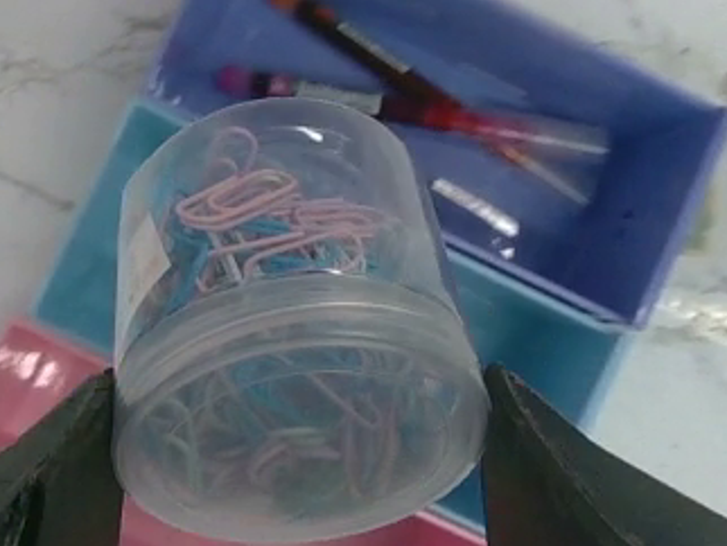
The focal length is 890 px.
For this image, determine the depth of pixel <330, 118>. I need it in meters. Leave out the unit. 0.159
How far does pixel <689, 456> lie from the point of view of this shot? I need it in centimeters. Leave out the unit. 35.3
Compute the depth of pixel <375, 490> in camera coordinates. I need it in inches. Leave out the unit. 5.4
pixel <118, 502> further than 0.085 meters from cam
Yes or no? Yes.
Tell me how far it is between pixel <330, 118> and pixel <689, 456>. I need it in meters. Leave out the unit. 0.257
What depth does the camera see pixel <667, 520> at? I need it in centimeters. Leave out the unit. 8.7
